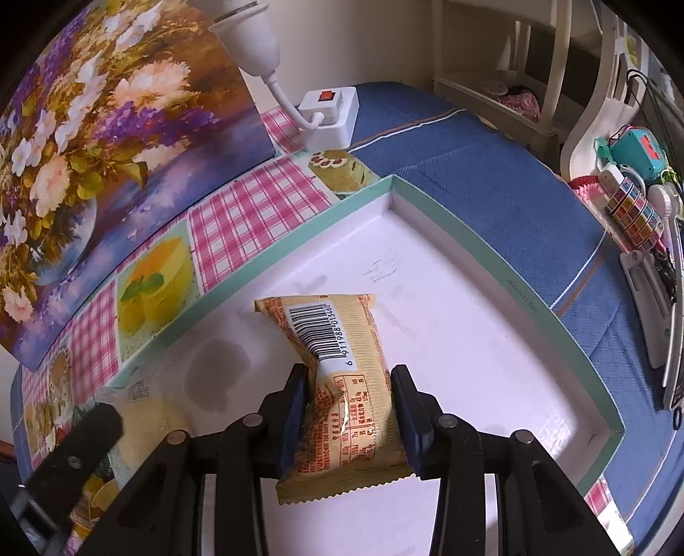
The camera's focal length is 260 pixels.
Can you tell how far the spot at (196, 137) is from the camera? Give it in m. about 0.188 metres
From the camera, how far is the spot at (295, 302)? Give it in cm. about 11.7 centimetres
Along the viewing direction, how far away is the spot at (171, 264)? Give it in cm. about 20.3 centimetres
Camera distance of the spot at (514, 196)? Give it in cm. about 17.8 centimetres
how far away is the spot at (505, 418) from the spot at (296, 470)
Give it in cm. about 11.3 centimetres
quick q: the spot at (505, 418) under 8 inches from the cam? yes
